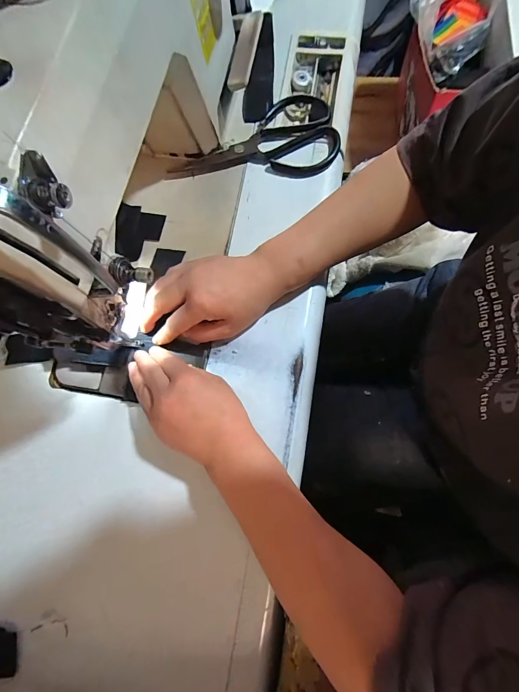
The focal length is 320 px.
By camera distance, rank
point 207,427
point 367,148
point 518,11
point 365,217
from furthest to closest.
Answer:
1. point 367,148
2. point 518,11
3. point 365,217
4. point 207,427

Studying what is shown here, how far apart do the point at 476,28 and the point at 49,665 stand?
115.4 cm

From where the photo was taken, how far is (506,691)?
0.15 metres

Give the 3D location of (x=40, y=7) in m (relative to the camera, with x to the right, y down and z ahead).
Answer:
(-0.134, -0.208, 0.220)

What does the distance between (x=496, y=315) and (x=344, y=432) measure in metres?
0.23

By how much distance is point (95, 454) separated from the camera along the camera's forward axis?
370mm

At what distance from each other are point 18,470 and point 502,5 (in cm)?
108.4

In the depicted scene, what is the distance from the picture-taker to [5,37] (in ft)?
0.70

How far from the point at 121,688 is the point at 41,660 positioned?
0.09 metres

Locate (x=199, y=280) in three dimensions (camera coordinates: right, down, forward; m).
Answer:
(-0.059, -0.065, 0.331)

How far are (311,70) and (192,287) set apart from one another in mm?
413

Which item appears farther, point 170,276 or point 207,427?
point 170,276

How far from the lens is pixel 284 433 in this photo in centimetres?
34.3

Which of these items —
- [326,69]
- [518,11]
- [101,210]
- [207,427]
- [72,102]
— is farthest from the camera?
[518,11]

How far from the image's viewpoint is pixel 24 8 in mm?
218

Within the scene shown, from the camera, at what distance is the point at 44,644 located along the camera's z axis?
320mm

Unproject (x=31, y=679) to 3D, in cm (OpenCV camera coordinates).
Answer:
(-22.0, 32.5, 30.8)

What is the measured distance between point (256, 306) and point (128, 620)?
348 millimetres

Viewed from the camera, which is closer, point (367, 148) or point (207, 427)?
point (207, 427)

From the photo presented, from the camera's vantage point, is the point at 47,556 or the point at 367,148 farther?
the point at 367,148

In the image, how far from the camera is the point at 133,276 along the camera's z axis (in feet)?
0.91

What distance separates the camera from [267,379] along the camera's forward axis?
361mm

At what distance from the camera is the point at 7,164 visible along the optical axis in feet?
0.62
